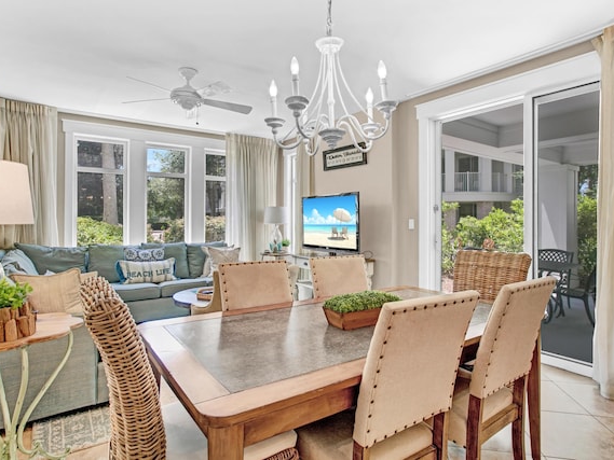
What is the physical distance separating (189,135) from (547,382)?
16.8ft

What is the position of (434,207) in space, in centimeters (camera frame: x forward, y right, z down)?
(391, 131, -23)

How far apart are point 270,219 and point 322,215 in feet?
3.43

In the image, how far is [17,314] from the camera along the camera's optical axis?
149cm

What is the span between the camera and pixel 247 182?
19.3 feet

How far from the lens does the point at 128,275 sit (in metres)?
4.30

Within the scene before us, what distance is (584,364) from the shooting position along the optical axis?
2.90 m

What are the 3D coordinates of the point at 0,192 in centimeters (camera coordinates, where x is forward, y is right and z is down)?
(148, -123, -15)

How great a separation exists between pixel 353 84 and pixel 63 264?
3626 millimetres

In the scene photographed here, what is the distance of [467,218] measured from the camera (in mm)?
3692

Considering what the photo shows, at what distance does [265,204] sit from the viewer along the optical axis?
20.0 feet

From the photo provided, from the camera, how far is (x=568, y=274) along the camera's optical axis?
307 centimetres

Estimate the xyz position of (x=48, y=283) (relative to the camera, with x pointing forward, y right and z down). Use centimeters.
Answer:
(209, -146, 30)

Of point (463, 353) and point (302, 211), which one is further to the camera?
point (302, 211)

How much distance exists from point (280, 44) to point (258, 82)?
2.72ft

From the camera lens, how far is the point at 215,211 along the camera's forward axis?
19.3ft

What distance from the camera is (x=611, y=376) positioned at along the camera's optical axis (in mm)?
2539

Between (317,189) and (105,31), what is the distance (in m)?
3.15

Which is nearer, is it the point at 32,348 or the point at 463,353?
the point at 463,353

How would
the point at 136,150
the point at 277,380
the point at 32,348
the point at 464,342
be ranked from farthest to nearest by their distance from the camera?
the point at 136,150 → the point at 32,348 → the point at 464,342 → the point at 277,380

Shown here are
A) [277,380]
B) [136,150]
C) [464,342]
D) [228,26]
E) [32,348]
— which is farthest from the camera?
[136,150]

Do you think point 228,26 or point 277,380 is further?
point 228,26

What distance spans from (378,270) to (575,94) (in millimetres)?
2417
